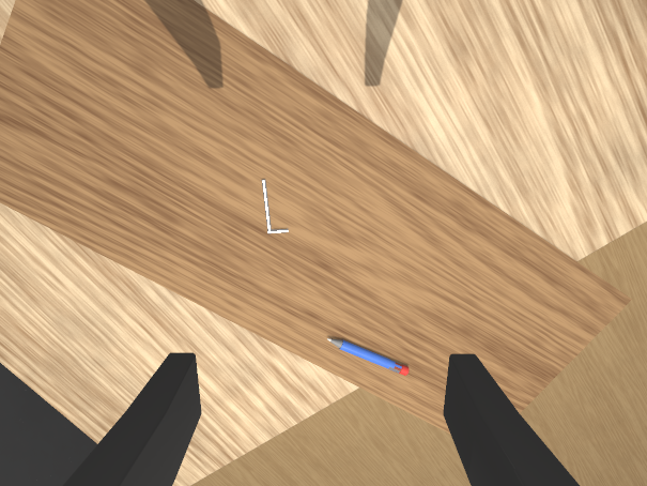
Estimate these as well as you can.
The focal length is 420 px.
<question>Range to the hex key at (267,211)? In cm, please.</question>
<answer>around 36.8 centimeters</answer>
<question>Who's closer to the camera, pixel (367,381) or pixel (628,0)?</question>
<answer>pixel (628,0)</answer>
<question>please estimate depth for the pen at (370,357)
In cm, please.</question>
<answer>around 41.7 centimeters</answer>
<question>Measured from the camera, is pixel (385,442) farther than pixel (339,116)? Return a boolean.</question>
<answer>true</answer>
